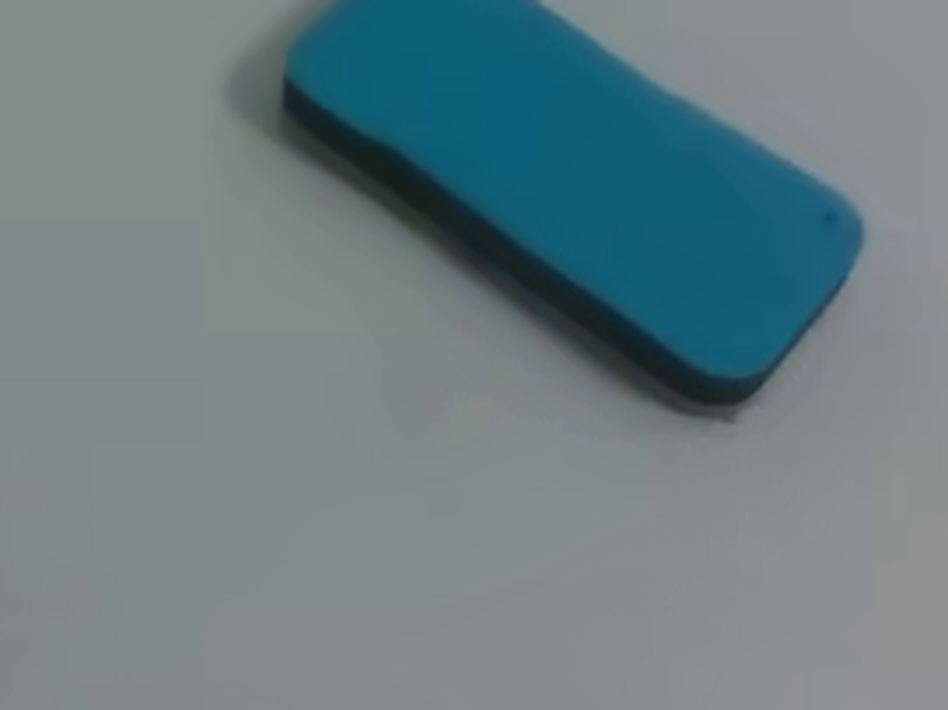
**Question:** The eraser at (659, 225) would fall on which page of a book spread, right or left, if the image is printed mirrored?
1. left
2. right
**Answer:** 1. left

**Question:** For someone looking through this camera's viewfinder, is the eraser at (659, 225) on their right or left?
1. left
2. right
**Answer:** 2. right

